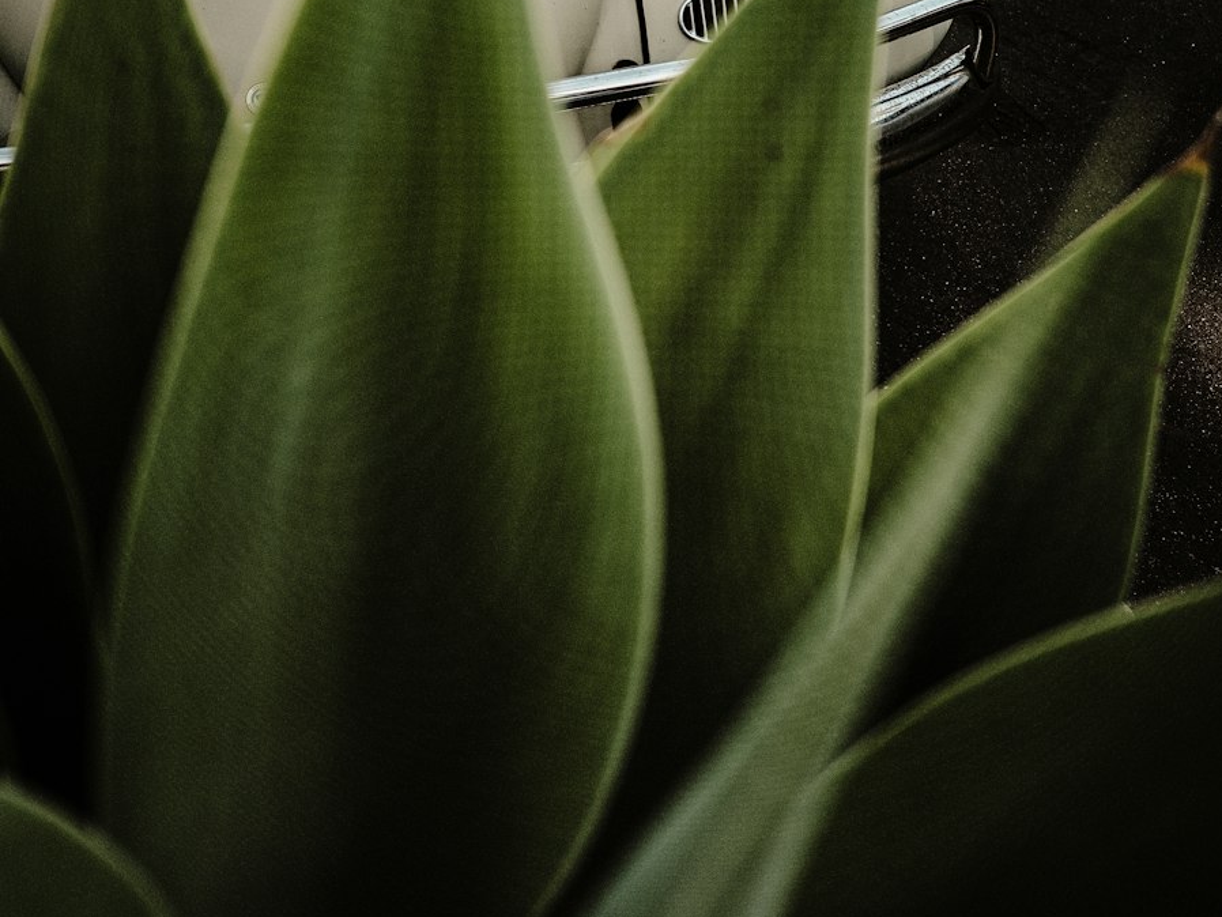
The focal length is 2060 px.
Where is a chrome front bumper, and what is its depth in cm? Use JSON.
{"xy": [896, 105], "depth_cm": 158.3}
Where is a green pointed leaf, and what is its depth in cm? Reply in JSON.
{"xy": [757, 321], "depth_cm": 77.9}
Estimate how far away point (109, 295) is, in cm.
82.0
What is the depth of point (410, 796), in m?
0.767
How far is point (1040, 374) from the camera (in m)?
0.786
